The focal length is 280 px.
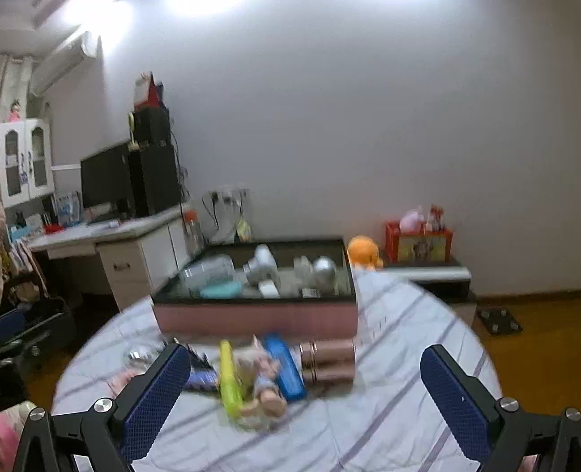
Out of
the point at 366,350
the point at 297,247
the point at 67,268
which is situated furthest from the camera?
the point at 67,268

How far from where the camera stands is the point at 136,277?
114.6 centimetres

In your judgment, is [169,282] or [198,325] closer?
[198,325]

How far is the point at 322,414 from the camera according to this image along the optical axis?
212 mm

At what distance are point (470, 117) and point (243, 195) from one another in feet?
4.472

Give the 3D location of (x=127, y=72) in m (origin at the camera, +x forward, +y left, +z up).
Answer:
(1.400, 1.107, 1.151)

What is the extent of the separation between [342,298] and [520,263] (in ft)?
5.886

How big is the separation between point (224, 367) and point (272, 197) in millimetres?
1299

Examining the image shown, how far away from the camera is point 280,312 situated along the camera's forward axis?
327 mm

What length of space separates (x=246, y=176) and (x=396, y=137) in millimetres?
833

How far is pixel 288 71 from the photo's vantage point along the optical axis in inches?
51.00

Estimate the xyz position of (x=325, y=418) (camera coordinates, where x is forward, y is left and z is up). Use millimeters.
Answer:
(206, -30, -162)

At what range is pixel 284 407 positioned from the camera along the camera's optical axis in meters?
0.214

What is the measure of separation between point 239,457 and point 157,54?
1979mm

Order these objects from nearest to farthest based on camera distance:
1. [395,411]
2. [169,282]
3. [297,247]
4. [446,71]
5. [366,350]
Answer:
1. [395,411]
2. [366,350]
3. [169,282]
4. [297,247]
5. [446,71]

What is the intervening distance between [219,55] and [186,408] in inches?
65.53

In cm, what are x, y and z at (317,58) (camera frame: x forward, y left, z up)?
(125.3, -13.0, 95.8)

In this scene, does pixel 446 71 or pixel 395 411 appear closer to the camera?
pixel 395 411

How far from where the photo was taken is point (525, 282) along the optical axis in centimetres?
138.0

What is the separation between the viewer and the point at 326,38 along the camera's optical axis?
1.207 m

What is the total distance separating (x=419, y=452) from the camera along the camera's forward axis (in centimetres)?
15.0

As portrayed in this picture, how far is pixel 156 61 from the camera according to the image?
1359 mm

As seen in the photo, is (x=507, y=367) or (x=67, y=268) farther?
(x=67, y=268)
